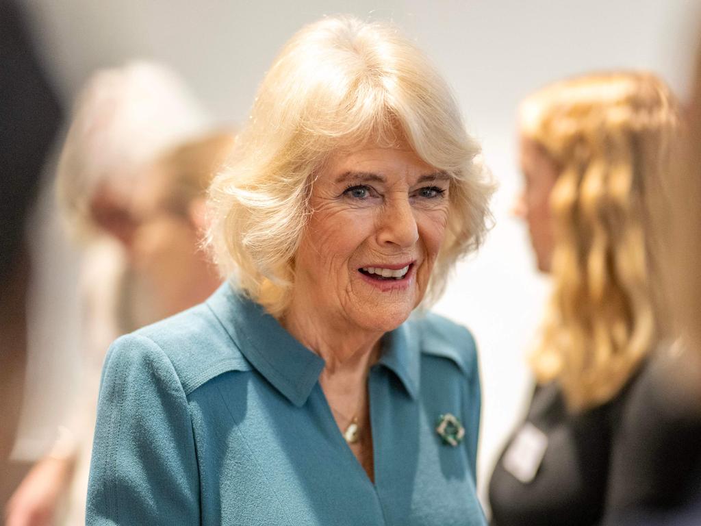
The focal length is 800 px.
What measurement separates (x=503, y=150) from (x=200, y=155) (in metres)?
1.60

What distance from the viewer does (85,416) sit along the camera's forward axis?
270cm

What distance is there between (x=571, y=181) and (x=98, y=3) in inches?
102

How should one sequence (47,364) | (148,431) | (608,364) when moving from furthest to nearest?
(47,364), (608,364), (148,431)

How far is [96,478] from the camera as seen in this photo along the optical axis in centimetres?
144

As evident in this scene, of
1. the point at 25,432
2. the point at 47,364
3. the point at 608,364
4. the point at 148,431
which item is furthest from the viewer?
the point at 47,364

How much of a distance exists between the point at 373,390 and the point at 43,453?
1.45m

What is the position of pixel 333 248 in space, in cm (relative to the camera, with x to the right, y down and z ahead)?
(-3, -3, 156)

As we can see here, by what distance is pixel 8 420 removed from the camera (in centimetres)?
249

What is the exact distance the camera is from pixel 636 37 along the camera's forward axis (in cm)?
385

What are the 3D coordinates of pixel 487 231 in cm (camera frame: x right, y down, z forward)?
(31, -7, 182)

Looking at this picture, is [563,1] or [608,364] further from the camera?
[563,1]

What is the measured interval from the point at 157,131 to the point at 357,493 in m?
2.27

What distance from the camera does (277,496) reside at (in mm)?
1503

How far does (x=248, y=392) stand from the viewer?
1.57 metres

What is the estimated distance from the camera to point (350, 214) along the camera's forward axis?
1.54m

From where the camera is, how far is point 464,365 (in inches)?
77.1

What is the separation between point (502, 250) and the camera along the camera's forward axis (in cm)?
414

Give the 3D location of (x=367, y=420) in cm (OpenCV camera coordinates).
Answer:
(4, 34, 173)

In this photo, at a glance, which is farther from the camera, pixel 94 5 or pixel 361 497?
pixel 94 5

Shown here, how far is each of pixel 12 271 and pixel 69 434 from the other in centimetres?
61

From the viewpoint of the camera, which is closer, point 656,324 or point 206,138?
point 656,324

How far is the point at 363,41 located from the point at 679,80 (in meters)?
0.85
